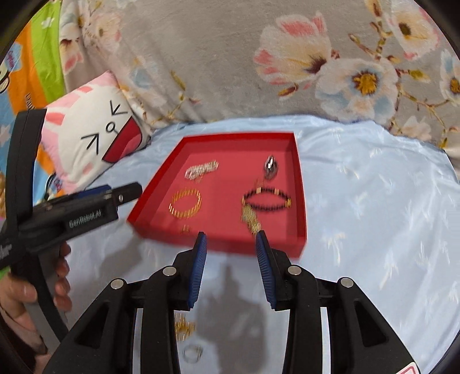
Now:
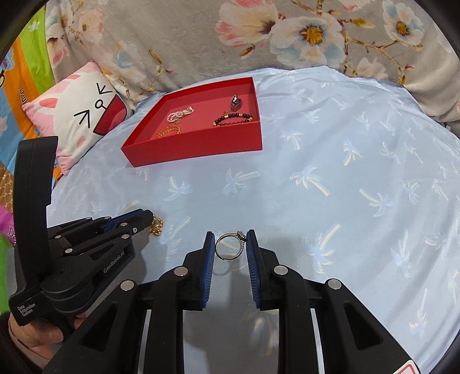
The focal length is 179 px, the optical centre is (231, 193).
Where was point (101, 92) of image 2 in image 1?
[113, 113]
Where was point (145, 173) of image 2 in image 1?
[155, 255]
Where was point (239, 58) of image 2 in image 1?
[277, 99]
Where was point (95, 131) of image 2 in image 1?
[104, 158]
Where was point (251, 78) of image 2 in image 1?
[291, 134]
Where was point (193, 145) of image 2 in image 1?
[216, 246]
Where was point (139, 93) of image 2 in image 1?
[157, 118]
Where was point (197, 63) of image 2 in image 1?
[227, 96]
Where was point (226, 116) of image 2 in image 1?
[258, 190]
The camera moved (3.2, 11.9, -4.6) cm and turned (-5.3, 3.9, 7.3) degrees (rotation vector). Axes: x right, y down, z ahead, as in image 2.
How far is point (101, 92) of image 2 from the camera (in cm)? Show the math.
Same point in image 1: (113, 113)
Lens distortion: too large to triangulate
Depth ≈ 43.3 cm
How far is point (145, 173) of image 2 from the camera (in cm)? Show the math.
Same point in image 1: (155, 255)
Lens distortion: too large to triangulate
Depth ≈ 28.2 cm
